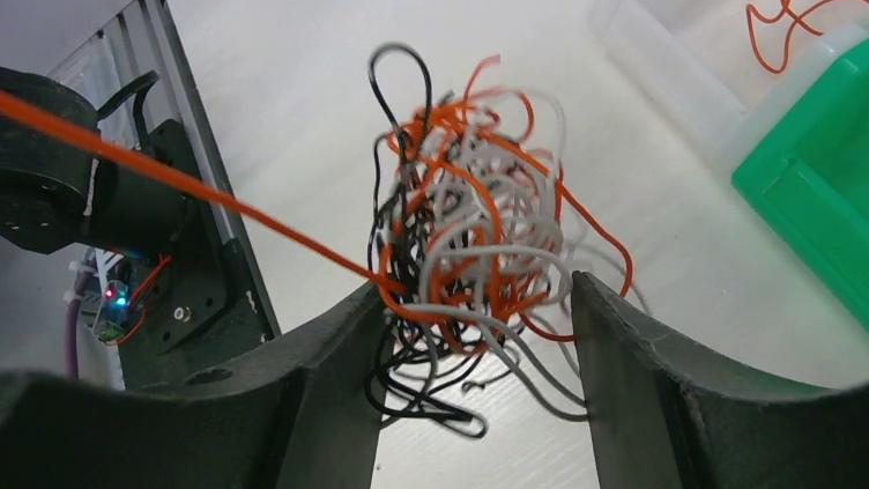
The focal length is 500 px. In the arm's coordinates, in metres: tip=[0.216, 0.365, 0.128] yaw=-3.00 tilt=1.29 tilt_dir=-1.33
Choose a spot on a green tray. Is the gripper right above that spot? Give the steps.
Green tray: at (859, 176)
Spot straight below the gripper: (482, 281)
Error right in the picture: about 0.145 m
Error up in the picture: about 0.065 m
Picture right, in the arm's axes = (cos(yaw), sin(yaw)) = (cos(-3.00), sin(-3.00)) = (-0.990, -0.141)
Picture up, in the arm's axes = (-sin(yaw), cos(yaw)) = (0.141, -0.990)
Move = error right * picture right + error up * picture up = 0.145 * (-0.990, -0.141) + 0.065 * (0.141, -0.990) = (-0.134, -0.085) m
Target = tip + move = (0.216, 0.365) + (-0.134, -0.085) = (0.082, 0.280) m
Length of the move = sqrt((-0.134)^2 + (-0.085)^2) = 0.159 m
Lined up (within 0.02 m)? 0.159 >= 0.02, so no
